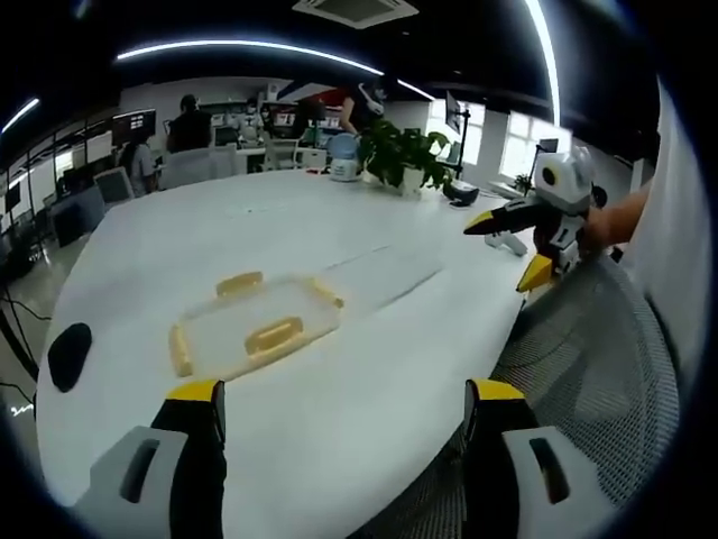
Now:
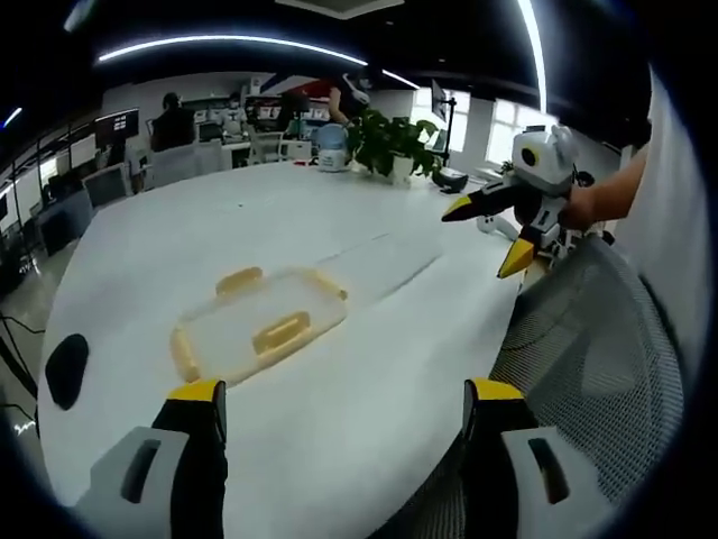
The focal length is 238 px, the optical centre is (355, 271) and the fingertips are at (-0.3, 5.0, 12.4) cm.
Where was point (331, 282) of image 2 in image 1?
[328, 290]
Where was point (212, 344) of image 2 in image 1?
[208, 342]
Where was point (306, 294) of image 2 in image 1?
[303, 301]
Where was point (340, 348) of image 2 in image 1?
[331, 355]
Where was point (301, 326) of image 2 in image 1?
[293, 330]
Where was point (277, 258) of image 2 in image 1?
[281, 263]
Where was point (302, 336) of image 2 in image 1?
[294, 340]
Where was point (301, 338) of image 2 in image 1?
[293, 342]
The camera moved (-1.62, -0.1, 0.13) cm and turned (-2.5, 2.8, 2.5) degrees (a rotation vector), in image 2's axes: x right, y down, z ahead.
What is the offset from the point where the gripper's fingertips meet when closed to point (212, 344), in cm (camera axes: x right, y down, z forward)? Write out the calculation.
Match in image 1: (208, 342)
Lens distortion: too large to triangulate
Depth ≈ 20.2 cm
Right of the camera ≈ -14.5 cm
Down from the camera ≈ 7.3 cm
From the fingertips = (right, down, depth) - fingertips = (-14.5, 7.3, 20.2) - (-0.3, 5.0, 12.4) = (-14.2, 2.3, 7.8) cm
Is that point where the fingertips would close? no
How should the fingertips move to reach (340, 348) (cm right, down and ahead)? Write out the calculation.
Match in image 1: (331, 355)
Lens distortion: small
Without the rotation = (331, 355) rotated by (2.5, -2.8, -2.5) degrees = (323, 345)
Shift in x = 323 - 340 = -17 px
Pixels from centre = 323 - 355 = -32 px
Depth = (focal length * move right - pixels from centre * move ahead) / shift = (238 * (-1.62) - (-32) * 0.13) / (-17) = (-385.56 - (-4.16)) / (-17) = -381.4 / (-17) = 22.4 cm
Right of the camera ≈ -1.4 cm
Down from the camera ≈ 7.5 cm
From the fingertips = (right, down, depth) - fingertips = (-1.4, 7.5, 22.4) - (-0.3, 5.0, 12.4) = (-1.1, 2.5, 10.0) cm
Is that point where the fingertips would close? no
